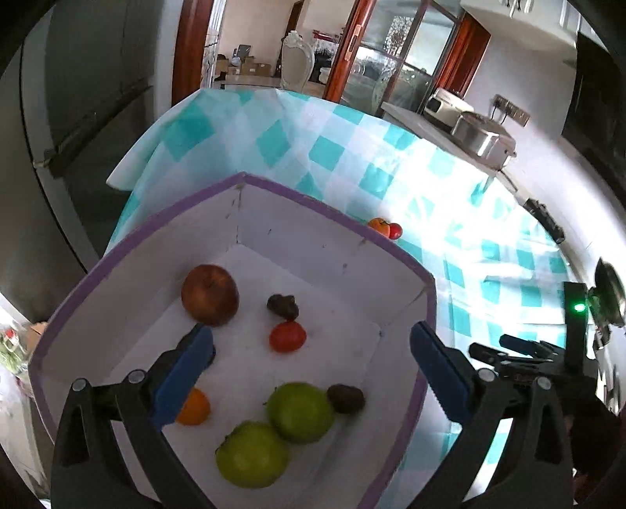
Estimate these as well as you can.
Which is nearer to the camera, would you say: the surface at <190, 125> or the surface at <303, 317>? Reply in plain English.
Pretty sure it's the surface at <190, 125>.

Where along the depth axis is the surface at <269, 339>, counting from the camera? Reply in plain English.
Maybe 24.3cm.

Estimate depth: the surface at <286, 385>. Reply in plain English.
Somewhere near 19.6cm.

